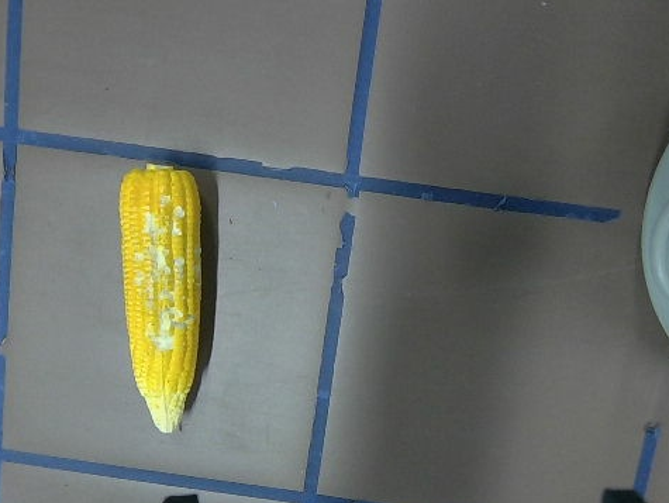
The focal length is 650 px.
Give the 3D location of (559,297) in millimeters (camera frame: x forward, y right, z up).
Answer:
(454, 158, -33)

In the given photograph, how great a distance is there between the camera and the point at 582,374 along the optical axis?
462mm

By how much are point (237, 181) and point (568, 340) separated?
10.19 inches

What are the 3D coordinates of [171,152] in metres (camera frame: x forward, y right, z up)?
(0.453, -0.112, 0.068)

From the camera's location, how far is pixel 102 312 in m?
0.474

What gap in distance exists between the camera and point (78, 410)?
0.486 metres

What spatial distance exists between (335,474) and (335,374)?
78 mm

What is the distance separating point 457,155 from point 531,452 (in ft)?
0.735

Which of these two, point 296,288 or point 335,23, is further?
point 296,288

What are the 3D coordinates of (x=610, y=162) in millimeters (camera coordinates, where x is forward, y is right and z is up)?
(439, 187, 60)

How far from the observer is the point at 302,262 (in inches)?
18.12

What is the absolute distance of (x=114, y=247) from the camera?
46.6 centimetres

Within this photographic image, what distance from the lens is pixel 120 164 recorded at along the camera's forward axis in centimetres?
45.6

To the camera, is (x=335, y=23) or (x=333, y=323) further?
(x=333, y=323)

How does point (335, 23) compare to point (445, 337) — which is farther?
point (445, 337)

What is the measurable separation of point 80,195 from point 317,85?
0.182m

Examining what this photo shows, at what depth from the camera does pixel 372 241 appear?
455 mm

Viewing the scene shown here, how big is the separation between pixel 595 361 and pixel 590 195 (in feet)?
0.390

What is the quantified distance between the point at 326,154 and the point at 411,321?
132 millimetres

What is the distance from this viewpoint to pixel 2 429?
49.1 centimetres

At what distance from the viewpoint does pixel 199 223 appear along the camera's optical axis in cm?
43.4
